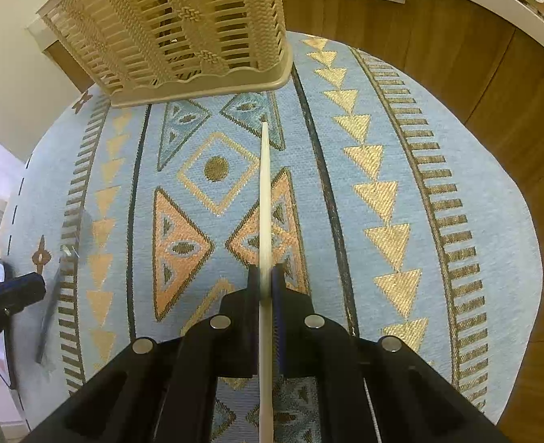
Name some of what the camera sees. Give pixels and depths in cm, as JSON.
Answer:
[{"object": "patterned cloth", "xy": [448, 202], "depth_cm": 13.0}, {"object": "slatted utensil basket", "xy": [186, 28], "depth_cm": 12.0}, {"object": "pale chopstick", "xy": [265, 194], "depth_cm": 14.5}]

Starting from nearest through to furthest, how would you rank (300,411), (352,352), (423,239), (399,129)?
1. (352,352)
2. (300,411)
3. (423,239)
4. (399,129)

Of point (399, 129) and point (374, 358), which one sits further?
point (399, 129)

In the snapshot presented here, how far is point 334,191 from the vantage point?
142 millimetres

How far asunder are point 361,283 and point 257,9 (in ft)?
0.558

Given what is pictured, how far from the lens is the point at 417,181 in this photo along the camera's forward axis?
0.449 ft

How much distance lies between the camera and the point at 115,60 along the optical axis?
14.1cm

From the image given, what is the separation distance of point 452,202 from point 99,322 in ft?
0.827

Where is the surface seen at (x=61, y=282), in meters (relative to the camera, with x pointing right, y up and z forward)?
(-0.175, -0.053, 0.148)

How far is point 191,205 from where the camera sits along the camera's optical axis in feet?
0.498

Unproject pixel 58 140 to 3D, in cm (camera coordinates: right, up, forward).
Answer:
(-26.5, 9.8, 21.1)

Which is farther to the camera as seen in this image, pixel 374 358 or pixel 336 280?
pixel 336 280

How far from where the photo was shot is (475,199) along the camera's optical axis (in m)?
0.127

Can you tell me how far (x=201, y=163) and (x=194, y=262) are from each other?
6.6 cm

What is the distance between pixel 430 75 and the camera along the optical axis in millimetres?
342

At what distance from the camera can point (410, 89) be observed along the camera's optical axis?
160 mm

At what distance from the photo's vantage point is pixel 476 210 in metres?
0.125

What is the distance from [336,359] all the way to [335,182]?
10.4 centimetres
